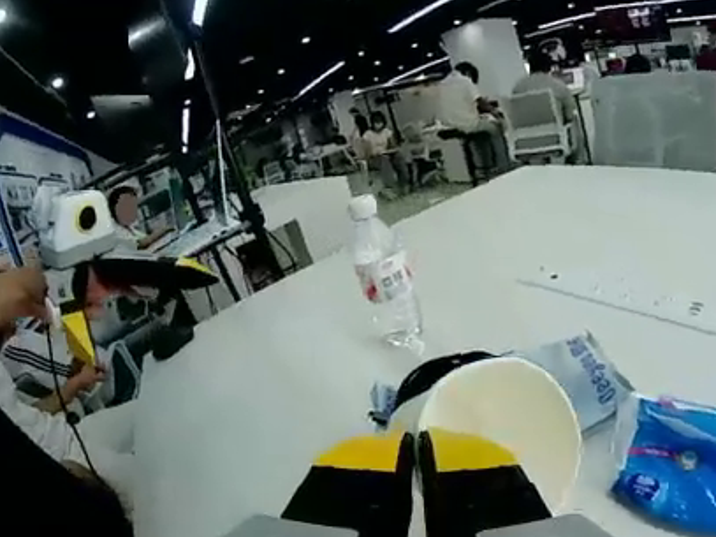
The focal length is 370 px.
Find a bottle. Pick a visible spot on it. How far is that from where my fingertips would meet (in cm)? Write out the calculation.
Where the fingertips would meet: pixel (440, 418), depth ≈ 12.8 cm
Bottle: pixel (379, 252), depth ≈ 40.8 cm
Forward = object depth - fingertip depth = 40.8 - 12.8 = 28.0 cm
Right of the fingertips ≈ -4.5 cm
Down from the fingertips ≈ -7.1 cm
Straight-line distance = √(forward² + right² + down²) = √(28.0² + (-4.5)² + (-7.1)²) = 29.2 cm
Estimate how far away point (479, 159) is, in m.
4.145
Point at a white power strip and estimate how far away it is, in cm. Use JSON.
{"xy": [695, 314], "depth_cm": 32.9}
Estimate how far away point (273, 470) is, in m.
0.312
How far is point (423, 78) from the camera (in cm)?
551.2
